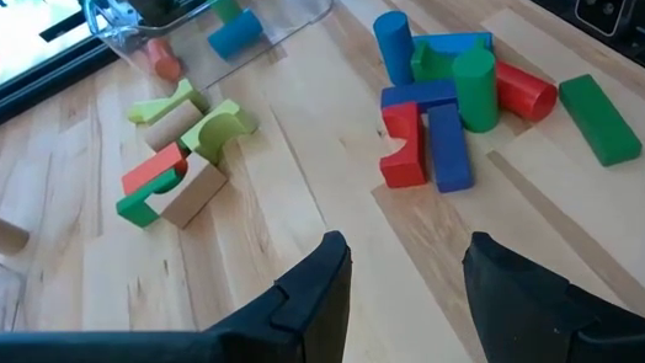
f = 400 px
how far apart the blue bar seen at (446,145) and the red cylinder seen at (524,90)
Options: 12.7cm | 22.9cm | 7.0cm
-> 7.0cm
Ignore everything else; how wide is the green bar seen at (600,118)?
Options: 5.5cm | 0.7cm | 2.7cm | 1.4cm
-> 2.7cm
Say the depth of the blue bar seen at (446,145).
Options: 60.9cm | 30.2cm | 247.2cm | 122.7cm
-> 30.2cm
